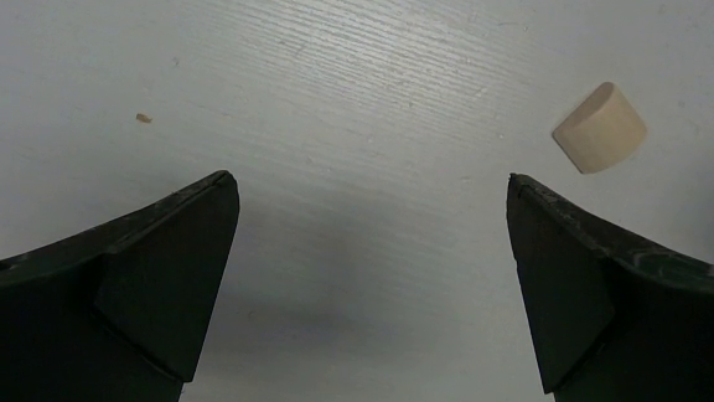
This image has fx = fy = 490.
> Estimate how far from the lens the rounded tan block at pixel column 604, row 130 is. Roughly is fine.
Depth: 24 centimeters.
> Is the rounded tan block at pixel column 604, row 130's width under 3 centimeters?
no
